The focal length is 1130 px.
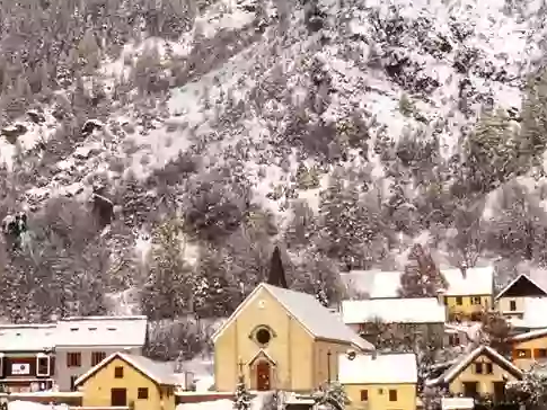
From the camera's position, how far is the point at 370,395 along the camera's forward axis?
73.9 meters

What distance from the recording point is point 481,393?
76035mm

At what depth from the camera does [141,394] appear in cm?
7277

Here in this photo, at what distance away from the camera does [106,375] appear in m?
72.9

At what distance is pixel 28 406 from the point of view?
7728cm
